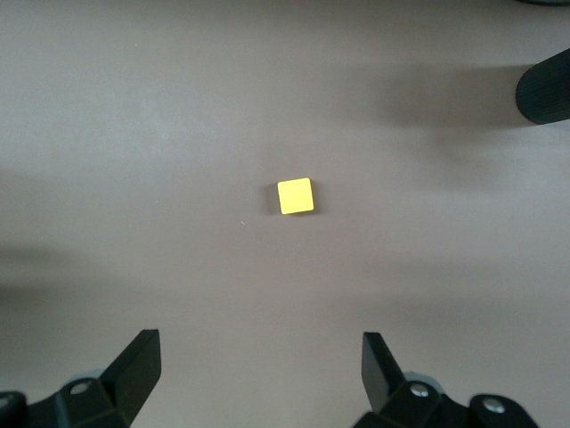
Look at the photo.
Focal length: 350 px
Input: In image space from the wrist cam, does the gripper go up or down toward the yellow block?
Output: up
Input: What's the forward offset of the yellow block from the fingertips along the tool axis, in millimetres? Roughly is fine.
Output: 371
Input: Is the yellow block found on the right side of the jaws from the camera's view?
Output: yes
